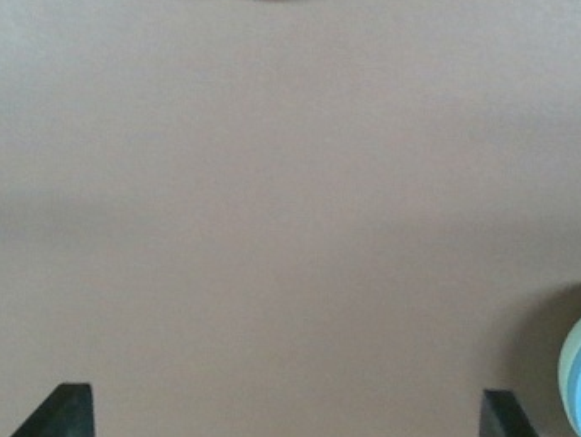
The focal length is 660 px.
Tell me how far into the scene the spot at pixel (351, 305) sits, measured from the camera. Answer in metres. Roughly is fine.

Close to 0.52 m.

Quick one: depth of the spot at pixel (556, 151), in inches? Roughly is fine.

It's 19 in away.

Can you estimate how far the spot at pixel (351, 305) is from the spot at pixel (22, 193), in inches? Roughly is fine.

~10 in

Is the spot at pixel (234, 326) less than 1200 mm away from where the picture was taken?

Yep

